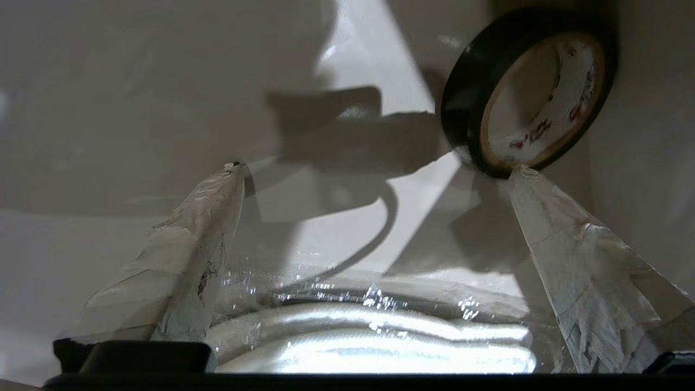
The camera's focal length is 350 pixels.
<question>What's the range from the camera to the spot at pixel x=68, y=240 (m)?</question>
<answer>roughly 0.125 metres</answer>
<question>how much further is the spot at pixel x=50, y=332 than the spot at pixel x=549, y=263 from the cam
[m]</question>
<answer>roughly 0.044 metres</answer>
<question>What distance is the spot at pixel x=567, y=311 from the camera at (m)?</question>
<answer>roughly 0.088 metres</answer>
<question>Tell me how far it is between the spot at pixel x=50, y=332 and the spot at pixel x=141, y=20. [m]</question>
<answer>roughly 0.130 metres</answer>
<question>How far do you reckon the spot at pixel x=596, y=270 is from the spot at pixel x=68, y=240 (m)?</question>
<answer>roughly 0.165 metres</answer>
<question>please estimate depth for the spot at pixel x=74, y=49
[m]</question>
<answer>roughly 0.098 metres</answer>
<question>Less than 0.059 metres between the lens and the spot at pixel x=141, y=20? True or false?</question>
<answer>false</answer>
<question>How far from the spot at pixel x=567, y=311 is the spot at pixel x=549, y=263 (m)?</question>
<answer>roughly 0.014 metres</answer>
